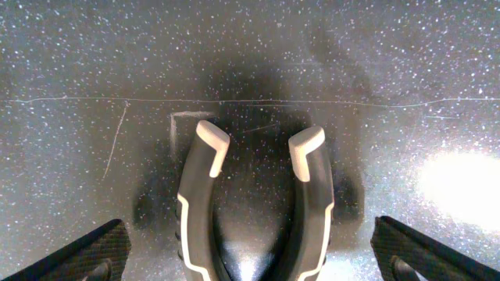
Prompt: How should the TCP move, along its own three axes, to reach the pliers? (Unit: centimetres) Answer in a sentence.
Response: Shift 2.1 cm to the right, 0.5 cm down and 0.7 cm back.

